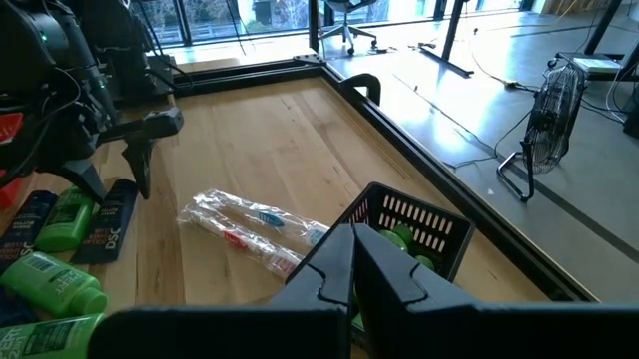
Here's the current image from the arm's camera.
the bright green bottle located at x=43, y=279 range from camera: 282 millimeters
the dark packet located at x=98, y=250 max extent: 102 millimeters
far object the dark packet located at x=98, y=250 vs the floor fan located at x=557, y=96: the floor fan
